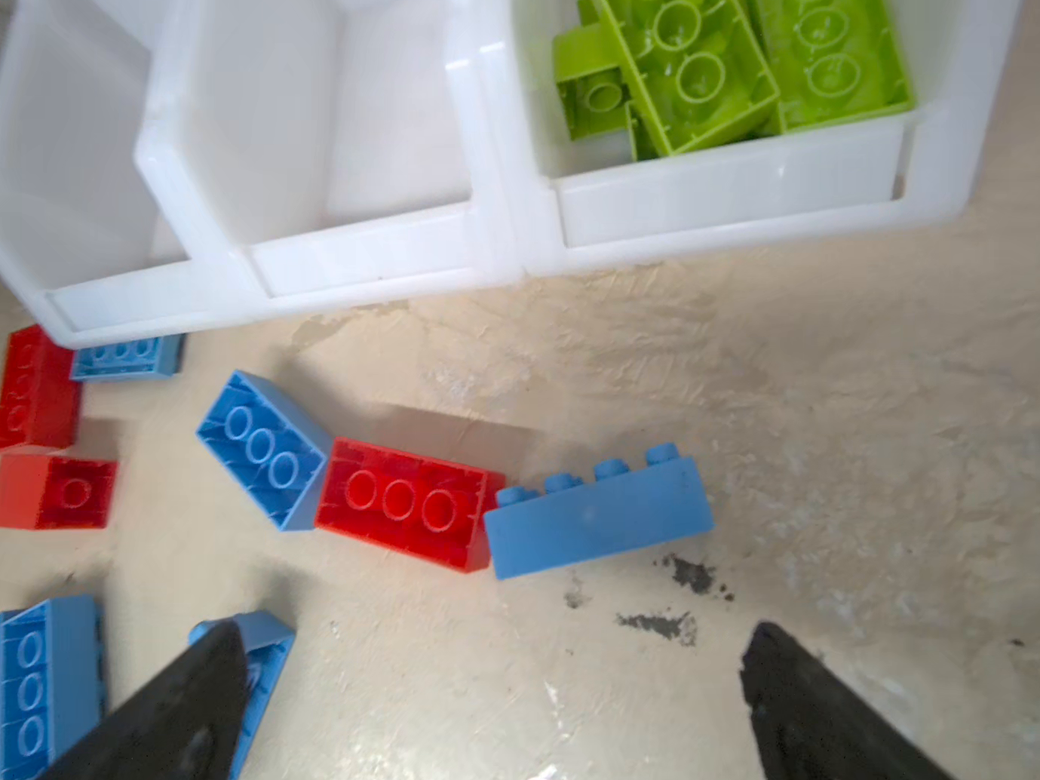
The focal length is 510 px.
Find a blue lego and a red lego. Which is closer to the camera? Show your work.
Blue lego: at (637, 509), depth ~ 14.2 cm
Red lego: at (411, 503), depth ~ 18.2 cm
Depths: 14.2 < 18.2
Closer: blue lego
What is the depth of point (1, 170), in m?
0.228
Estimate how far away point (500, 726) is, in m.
0.171
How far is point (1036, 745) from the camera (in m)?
0.127
